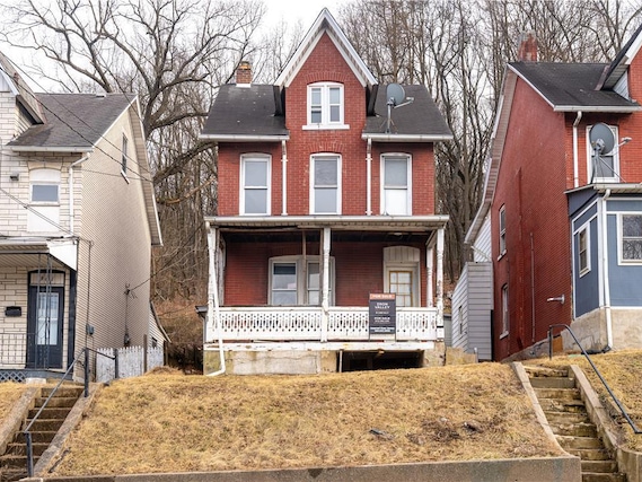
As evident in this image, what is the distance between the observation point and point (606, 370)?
21.4 metres

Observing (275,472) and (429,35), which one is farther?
(429,35)

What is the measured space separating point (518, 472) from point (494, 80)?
37910 millimetres

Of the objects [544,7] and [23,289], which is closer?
[23,289]

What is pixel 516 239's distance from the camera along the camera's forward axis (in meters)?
34.2

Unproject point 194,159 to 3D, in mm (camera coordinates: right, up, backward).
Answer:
(-5925, 3810, -49996)

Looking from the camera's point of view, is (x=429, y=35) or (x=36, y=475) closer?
(x=36, y=475)

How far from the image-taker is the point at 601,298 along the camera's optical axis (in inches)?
1012

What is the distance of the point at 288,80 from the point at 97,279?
795 centimetres

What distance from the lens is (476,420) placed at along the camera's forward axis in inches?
758

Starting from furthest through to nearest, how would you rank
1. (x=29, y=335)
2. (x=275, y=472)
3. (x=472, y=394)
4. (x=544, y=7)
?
(x=544, y=7) > (x=29, y=335) > (x=472, y=394) > (x=275, y=472)

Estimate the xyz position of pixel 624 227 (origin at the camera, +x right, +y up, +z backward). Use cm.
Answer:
(746, 33, -2605)

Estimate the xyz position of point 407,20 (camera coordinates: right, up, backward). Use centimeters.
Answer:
(443, 1122, -5419)

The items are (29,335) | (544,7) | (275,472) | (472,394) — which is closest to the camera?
(275,472)

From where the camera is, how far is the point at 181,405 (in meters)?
20.6

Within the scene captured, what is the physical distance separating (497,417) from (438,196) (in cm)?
3455

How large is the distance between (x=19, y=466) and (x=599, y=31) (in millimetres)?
40168

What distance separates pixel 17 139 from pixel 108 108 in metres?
4.15

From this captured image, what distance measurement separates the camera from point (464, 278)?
3762 cm

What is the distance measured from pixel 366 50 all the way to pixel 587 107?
26536mm

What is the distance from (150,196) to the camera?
126 feet

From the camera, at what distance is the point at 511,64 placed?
33.4 metres

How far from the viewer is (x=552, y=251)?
2996cm
